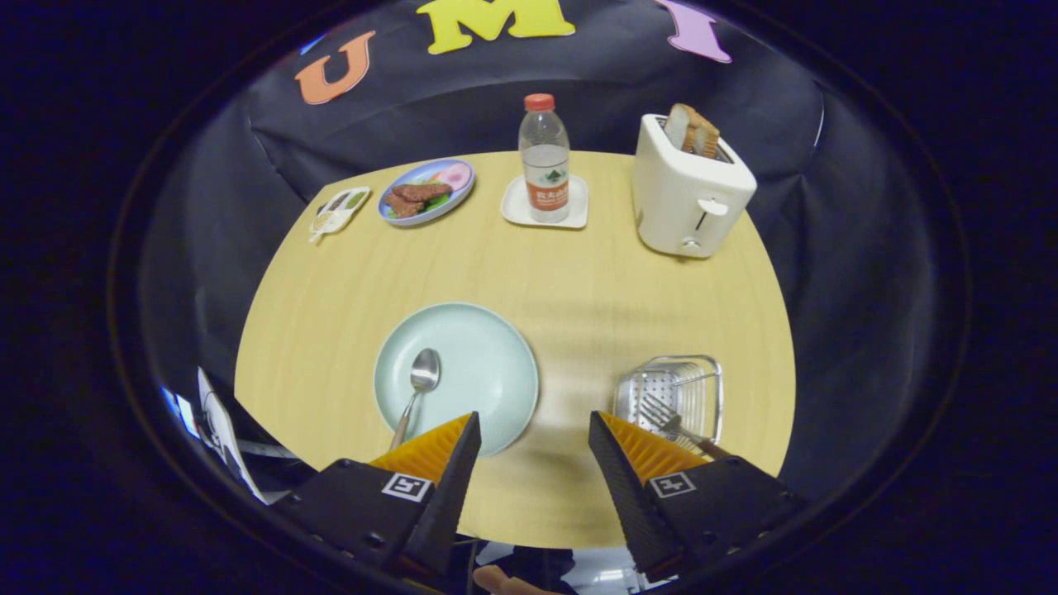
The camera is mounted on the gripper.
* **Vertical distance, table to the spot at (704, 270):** 0 mm
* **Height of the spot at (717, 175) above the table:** 164 mm
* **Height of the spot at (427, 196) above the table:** 38 mm
